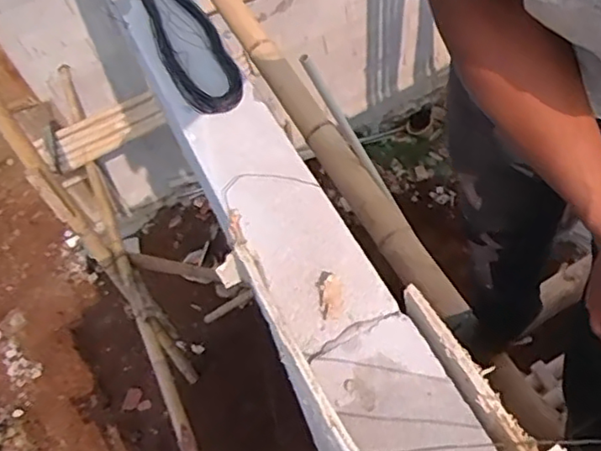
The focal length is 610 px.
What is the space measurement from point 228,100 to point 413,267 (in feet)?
2.686

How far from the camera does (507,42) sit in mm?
379

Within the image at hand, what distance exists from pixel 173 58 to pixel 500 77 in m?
0.491

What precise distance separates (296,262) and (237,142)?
17.9 cm

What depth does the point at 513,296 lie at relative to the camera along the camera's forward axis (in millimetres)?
1151

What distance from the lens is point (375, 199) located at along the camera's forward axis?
1507 millimetres

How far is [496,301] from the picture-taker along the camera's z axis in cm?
116.4

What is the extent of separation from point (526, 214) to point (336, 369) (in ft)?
1.403

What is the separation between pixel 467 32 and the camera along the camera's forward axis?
0.373 metres

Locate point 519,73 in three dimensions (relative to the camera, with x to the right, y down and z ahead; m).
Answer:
(0.148, -0.103, 0.388)

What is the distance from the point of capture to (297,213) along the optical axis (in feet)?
2.053

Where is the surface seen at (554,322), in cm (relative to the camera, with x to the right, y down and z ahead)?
(51.5, 19.2, 121.2)

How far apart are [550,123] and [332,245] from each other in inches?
10.01

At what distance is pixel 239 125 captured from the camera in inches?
28.01

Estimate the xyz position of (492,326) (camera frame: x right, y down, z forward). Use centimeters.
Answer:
(36.7, 18.6, 115.5)

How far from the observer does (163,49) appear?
30.54 inches

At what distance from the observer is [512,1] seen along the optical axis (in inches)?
14.70
